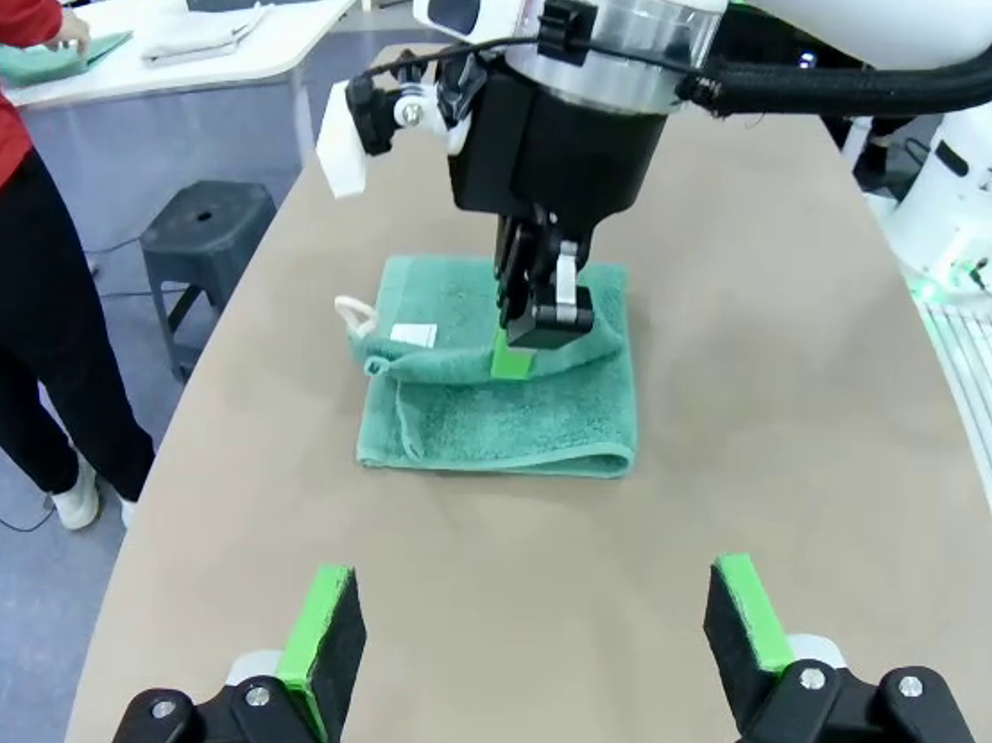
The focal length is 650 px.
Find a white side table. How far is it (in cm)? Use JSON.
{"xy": [305, 34], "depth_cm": 86.5}
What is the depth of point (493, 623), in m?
0.339
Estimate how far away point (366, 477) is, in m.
0.390
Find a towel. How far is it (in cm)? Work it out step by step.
Position in the image: (502, 400)
Endpoints: (363, 360), (633, 370)
Apparent size = √((633 − 363)² + (370 − 360)²) = 270 px
True size ≈ 18.5 cm
Distance = focal length × true size / apparent size = 650 × 18.5 / 270 = 44.5 cm
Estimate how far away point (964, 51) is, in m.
0.196
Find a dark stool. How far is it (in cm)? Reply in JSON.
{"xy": [205, 230], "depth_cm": 123.3}
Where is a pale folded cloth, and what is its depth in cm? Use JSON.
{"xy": [197, 34], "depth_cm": 85.8}
